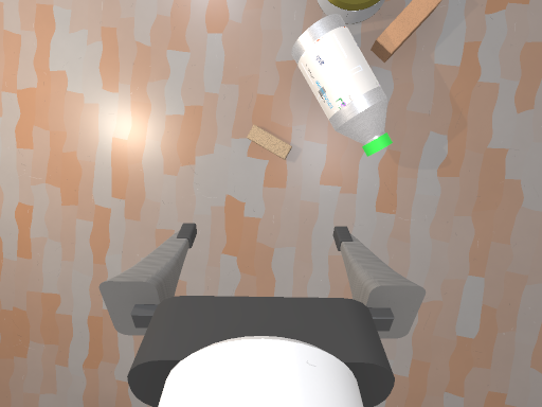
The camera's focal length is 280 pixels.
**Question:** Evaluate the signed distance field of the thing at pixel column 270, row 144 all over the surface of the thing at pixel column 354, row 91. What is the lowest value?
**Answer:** 5 cm

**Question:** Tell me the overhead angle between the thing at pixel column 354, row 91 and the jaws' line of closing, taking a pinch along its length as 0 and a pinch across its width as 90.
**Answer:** 59°

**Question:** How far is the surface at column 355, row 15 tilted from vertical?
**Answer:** 0°

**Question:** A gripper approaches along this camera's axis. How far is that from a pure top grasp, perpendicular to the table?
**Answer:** 7°

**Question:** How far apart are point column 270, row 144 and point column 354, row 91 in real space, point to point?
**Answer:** 11 cm

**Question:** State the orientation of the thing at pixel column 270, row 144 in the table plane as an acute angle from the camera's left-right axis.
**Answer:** 30°

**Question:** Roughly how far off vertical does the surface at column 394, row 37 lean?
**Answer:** 90°

